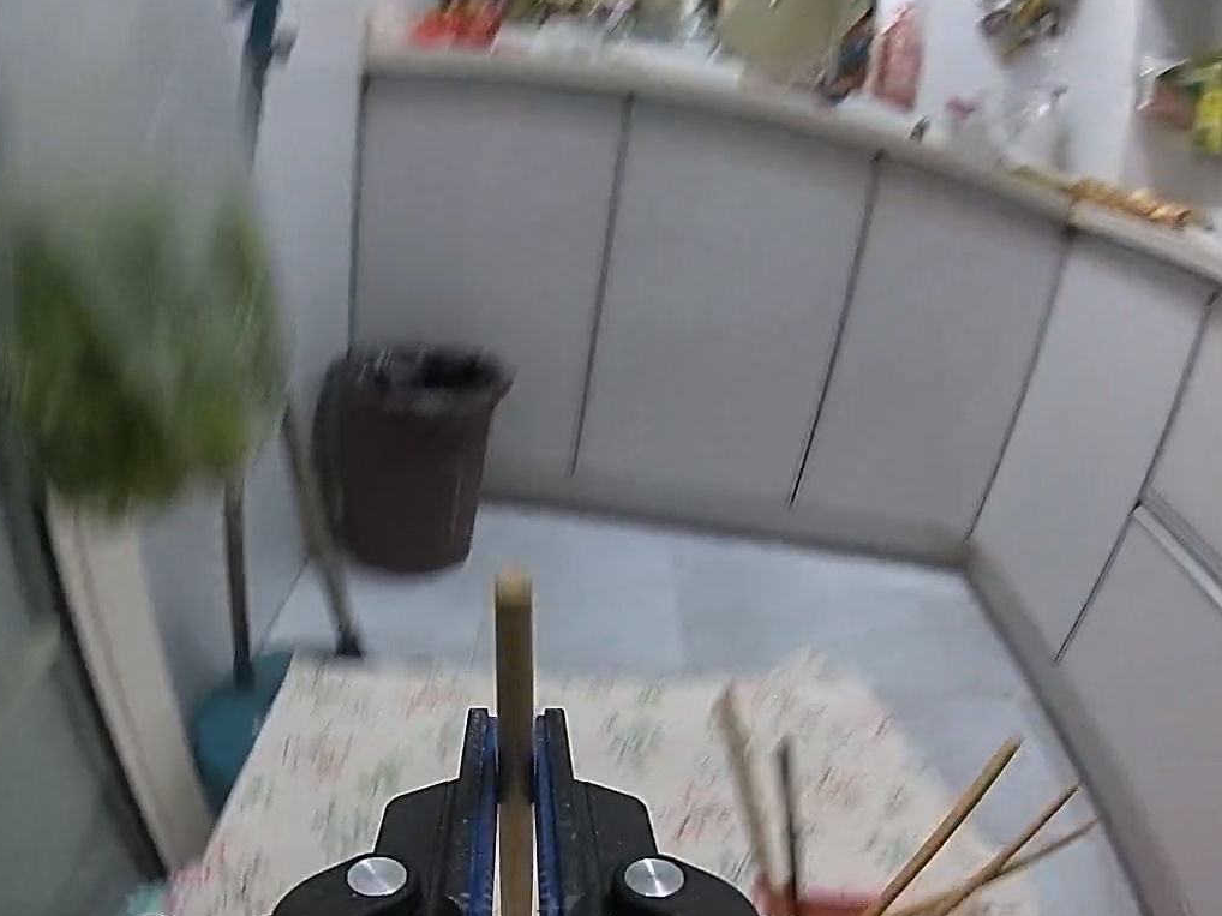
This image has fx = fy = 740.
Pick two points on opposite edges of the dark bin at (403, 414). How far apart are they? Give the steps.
Real span ~ 35.5 cm
Opposite edges: (371, 566), (426, 347)
Span in the image = sqrt((426 - 371)**2 + (566 - 347)**2) = 226 px
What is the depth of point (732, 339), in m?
1.134
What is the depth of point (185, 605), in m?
0.713
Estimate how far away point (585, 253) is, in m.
1.080
